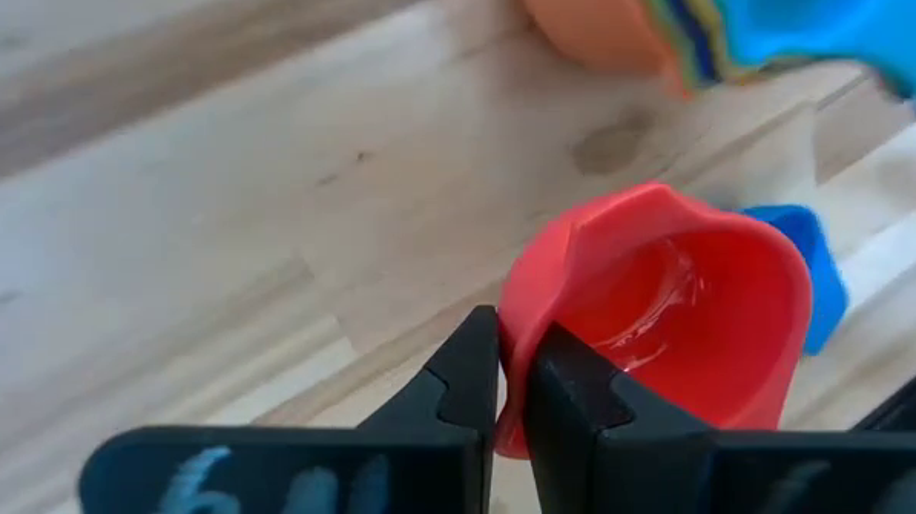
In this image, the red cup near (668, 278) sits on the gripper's right.
